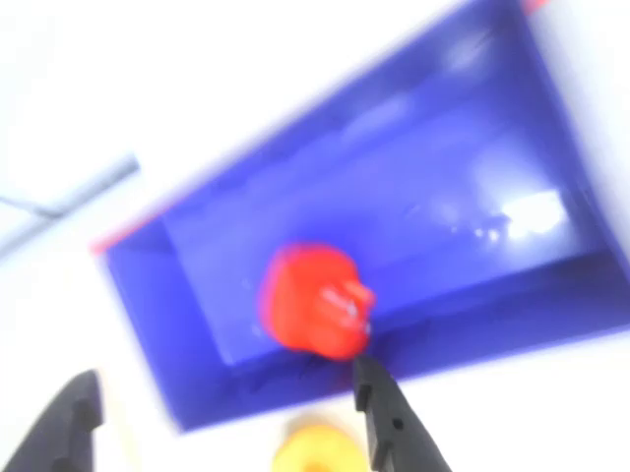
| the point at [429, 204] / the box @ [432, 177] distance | 0.6in. |
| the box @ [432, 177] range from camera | 7.4in. |
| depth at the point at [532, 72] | 6.7in. |
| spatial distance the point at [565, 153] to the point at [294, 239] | 5.8in. |
